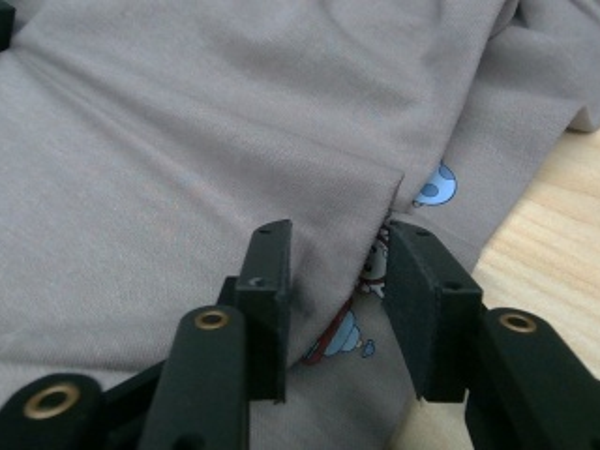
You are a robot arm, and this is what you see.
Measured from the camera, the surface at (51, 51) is 0.161 metres away.
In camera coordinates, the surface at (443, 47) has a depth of 0.151 metres.
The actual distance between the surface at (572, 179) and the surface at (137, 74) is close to 0.159 metres.
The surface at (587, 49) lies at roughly 0.153 metres from the camera.
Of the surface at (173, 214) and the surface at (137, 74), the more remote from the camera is the surface at (137, 74).
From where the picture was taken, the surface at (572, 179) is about 0.131 metres away.
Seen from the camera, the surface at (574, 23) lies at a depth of 0.160 metres.
